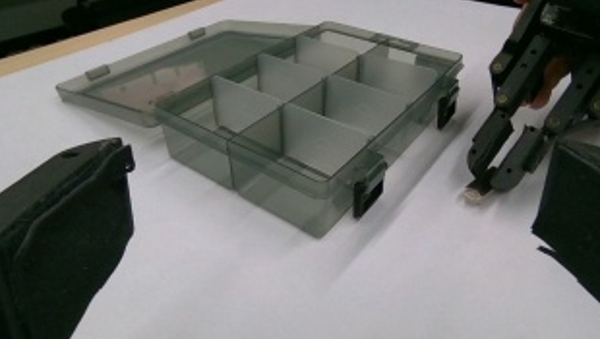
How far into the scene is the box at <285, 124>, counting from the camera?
10.3in

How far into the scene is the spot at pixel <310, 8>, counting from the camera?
21.9in

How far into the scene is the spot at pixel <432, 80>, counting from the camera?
11.6in

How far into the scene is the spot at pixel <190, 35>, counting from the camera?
17.2in

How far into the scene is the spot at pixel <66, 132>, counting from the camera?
12.2in

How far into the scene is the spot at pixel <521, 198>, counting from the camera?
10.0in

